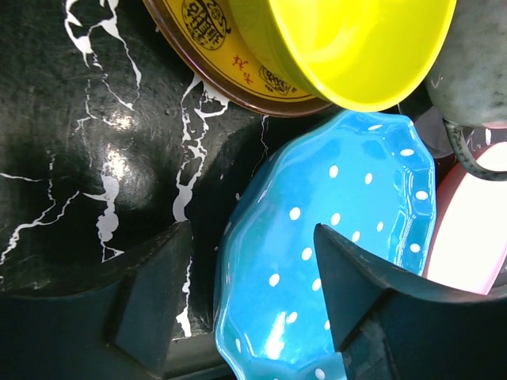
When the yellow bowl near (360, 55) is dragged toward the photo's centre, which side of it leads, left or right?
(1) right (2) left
2
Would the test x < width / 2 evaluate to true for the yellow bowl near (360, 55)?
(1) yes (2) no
2
